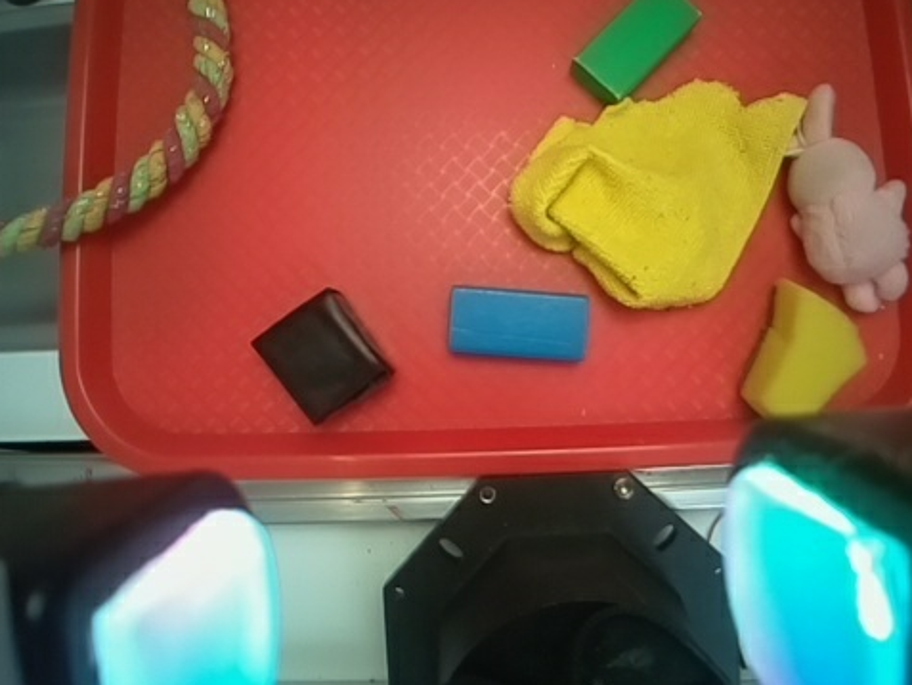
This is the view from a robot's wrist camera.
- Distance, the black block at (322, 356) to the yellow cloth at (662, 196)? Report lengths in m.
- 0.170 m
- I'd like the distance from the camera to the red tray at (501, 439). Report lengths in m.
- 0.289 m
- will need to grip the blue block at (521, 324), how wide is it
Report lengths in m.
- 0.031 m
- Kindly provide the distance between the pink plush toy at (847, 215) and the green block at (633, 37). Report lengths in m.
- 0.132 m
